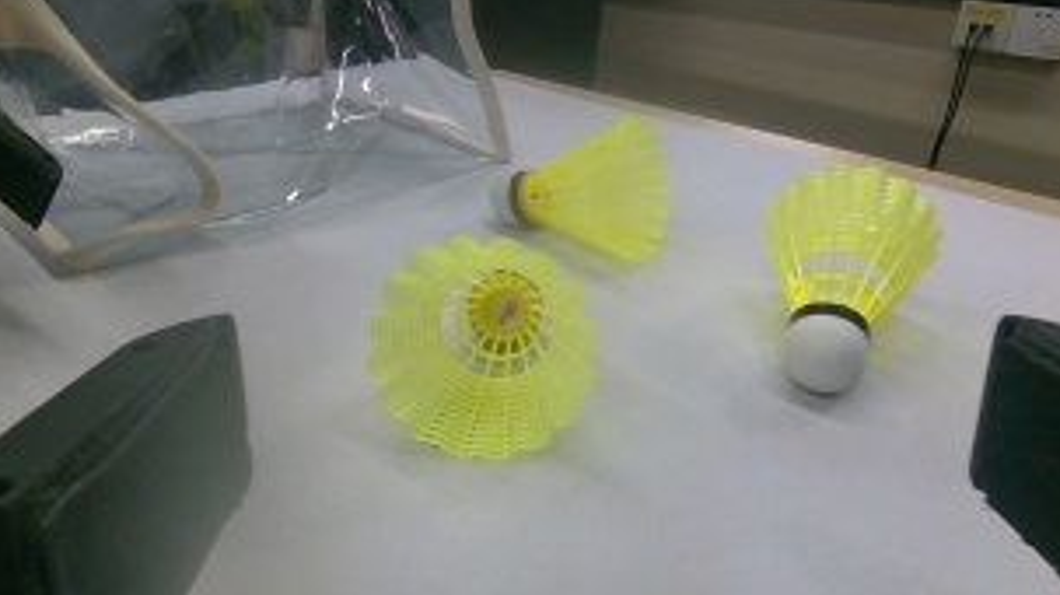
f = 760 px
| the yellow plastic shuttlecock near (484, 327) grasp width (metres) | 0.064 |
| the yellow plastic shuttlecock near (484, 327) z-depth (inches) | 10.1 |
